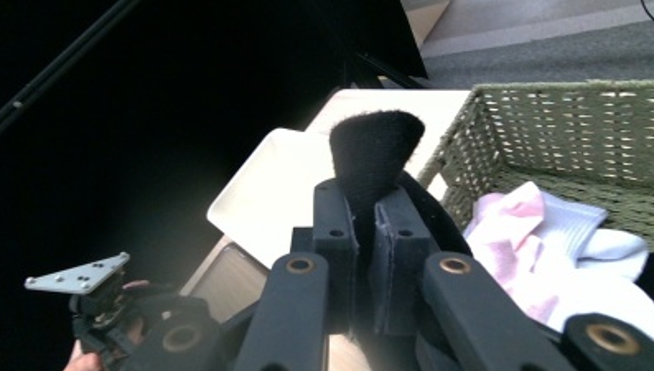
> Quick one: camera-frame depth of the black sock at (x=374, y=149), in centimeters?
9.8
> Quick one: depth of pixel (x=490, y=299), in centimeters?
6.1
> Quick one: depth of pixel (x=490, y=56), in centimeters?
155.3
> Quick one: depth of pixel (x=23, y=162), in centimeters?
106.8
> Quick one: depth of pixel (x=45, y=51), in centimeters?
105.4
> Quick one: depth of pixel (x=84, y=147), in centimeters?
116.1
